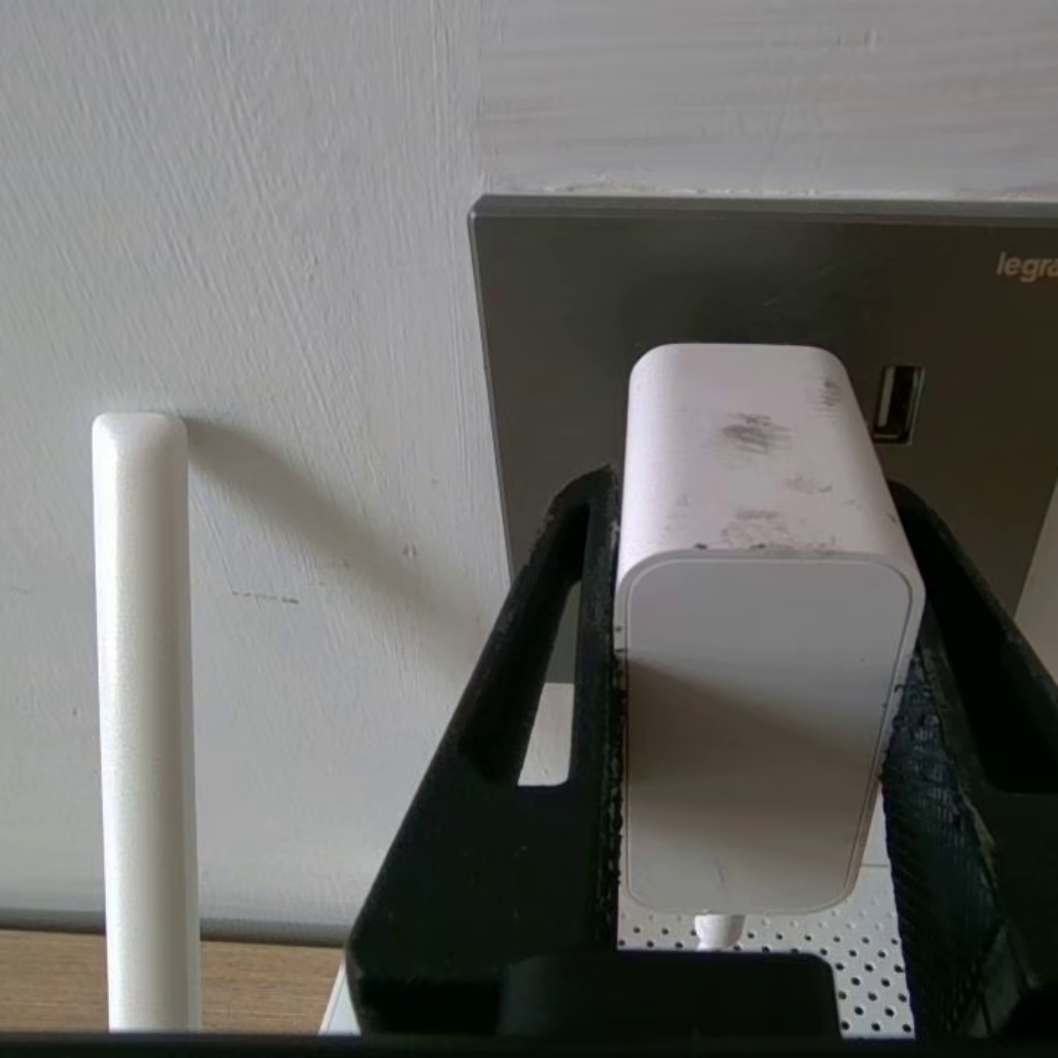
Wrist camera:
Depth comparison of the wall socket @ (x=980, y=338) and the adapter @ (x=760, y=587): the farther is the wall socket.
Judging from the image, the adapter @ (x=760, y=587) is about 7.3 cm long.
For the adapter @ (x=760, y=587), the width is 3.0 cm.
